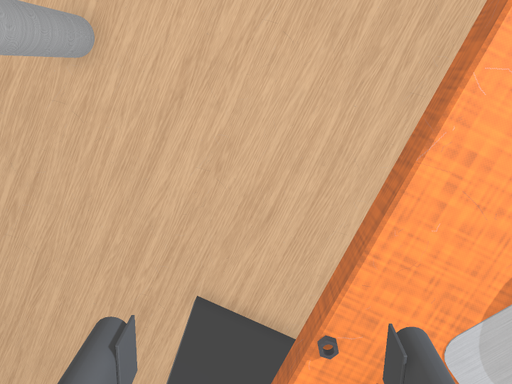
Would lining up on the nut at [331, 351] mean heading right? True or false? True
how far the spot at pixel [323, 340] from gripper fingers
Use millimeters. 82 millimeters
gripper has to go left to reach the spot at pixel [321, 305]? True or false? False
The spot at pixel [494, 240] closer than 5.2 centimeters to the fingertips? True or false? False
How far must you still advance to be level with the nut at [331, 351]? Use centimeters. 6.6 centimeters
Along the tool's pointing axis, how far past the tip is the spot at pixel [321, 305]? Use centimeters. 8.7 centimeters
